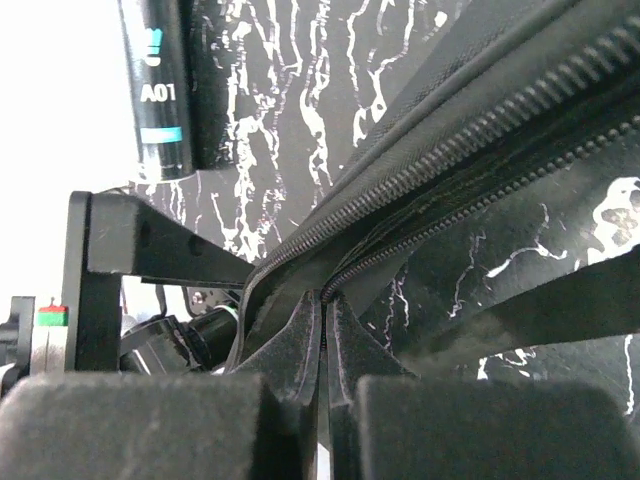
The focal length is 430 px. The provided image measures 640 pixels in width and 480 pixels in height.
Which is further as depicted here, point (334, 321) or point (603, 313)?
point (603, 313)

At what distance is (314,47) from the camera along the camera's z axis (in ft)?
1.04

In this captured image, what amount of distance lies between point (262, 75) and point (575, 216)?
0.26 meters

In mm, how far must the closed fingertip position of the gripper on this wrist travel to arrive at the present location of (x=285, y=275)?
17

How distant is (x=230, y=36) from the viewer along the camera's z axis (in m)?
0.37

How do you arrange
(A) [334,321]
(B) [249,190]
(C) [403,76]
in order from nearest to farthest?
(A) [334,321]
(C) [403,76]
(B) [249,190]

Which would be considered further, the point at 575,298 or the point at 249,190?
the point at 249,190

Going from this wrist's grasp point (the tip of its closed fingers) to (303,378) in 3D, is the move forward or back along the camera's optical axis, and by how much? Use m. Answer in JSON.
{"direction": "back", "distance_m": 0.074}

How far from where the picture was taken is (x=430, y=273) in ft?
1.00

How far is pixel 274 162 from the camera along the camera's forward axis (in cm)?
38.3

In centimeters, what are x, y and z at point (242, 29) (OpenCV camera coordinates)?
(-6.4, -17.5, 36.1)

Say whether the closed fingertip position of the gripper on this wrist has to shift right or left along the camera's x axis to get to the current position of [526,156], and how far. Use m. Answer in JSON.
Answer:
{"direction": "right", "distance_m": 0.037}

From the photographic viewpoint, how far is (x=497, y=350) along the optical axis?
0.29 m

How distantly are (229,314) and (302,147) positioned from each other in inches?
8.46

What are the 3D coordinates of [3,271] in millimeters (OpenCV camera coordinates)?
(-427, 43, 588)

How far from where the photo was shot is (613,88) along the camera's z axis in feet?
0.21

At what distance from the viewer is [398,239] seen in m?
0.12

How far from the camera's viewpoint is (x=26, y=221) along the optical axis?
582mm

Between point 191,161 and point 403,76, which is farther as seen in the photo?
point 191,161

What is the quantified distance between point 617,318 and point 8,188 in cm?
65.1

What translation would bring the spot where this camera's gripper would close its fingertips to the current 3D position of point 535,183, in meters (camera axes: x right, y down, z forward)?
(0.119, -0.053, 0.090)

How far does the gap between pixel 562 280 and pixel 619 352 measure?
0.161 ft

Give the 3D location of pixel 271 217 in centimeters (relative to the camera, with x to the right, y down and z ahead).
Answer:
(-4.5, -2.1, 40.8)

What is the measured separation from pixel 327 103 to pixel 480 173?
254 millimetres

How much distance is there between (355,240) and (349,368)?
50 mm

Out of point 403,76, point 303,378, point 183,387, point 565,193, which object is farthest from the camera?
point 403,76

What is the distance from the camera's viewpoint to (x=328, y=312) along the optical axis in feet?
0.39
